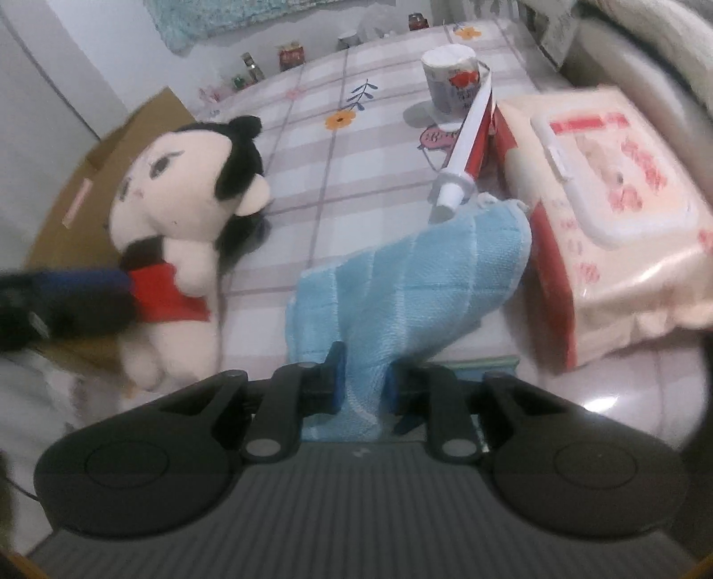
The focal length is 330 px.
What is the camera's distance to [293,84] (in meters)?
0.415

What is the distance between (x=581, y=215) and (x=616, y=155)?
5.1 centimetres

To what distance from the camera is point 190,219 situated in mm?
202

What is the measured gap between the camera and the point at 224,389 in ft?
0.259

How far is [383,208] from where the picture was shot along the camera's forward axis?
0.804ft

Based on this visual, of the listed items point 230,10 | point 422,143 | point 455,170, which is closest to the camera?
point 455,170

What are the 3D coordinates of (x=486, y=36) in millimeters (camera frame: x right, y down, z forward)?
(157, -300, 322)

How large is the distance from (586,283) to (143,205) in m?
0.265

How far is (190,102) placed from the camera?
141.4 cm

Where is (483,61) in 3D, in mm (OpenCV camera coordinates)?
(137, -240, 306)

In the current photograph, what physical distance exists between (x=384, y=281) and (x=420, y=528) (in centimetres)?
10.5

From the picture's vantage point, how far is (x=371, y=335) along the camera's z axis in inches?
4.85

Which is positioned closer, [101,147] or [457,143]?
[457,143]

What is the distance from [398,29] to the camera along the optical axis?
49.78 inches

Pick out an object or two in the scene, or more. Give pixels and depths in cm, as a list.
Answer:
- light blue towel [401,284]: 12.7 cm
- plush doll [178,209]: 19.6 cm

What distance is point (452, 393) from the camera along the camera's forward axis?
0.260 feet

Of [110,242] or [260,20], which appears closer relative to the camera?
[110,242]

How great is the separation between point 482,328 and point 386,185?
138mm
